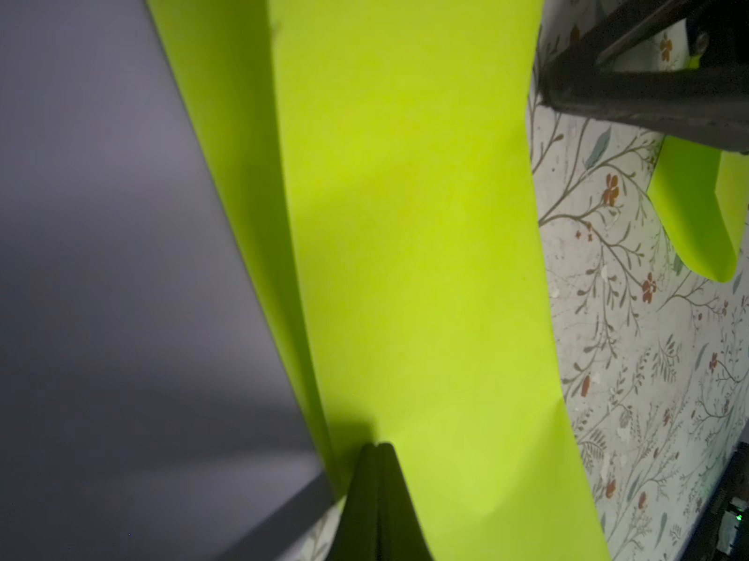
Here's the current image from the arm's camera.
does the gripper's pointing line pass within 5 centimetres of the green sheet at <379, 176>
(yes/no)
no
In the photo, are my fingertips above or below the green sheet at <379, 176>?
below
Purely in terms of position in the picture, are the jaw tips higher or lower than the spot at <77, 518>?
higher
